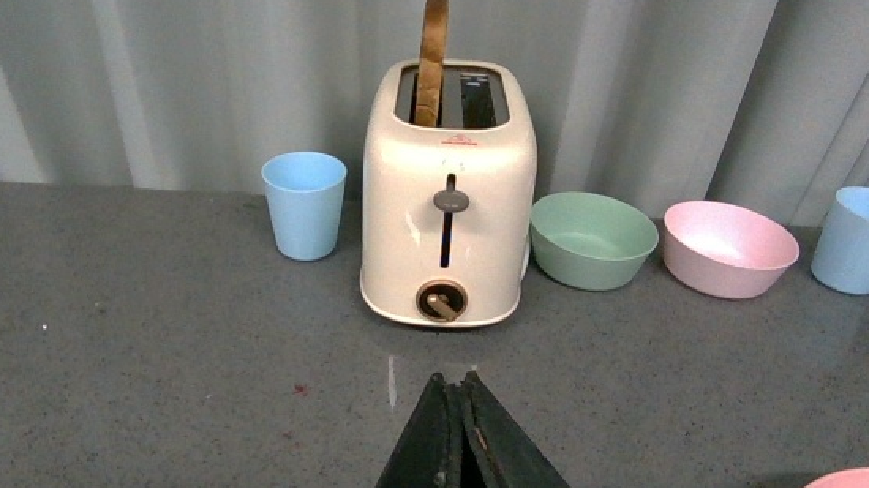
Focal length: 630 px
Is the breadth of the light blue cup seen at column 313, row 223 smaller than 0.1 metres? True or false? true
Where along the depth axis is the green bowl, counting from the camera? about 0.649 metres
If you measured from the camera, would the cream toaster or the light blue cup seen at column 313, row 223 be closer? the cream toaster
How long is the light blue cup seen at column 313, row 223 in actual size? about 0.106 metres
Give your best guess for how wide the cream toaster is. about 0.122 metres
